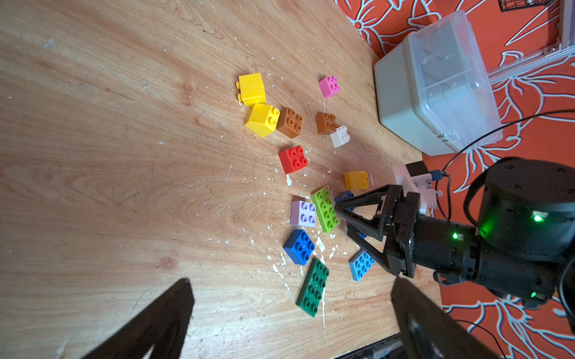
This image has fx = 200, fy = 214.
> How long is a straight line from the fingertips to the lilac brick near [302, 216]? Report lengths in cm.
roughly 19.3 cm
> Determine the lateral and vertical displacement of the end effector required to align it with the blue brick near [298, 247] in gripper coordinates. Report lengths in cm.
Right 1.1 cm, then down 11.6 cm.
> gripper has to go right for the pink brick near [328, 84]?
Yep.
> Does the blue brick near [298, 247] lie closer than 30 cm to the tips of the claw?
Yep.
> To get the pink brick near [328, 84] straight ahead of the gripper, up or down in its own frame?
Up.
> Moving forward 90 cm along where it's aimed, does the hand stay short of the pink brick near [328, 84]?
Nope.
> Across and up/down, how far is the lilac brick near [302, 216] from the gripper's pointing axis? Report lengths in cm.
Right 1.7 cm, then down 9.2 cm.
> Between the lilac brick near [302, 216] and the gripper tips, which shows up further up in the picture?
The lilac brick near [302, 216].
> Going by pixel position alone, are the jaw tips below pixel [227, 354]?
Nope.
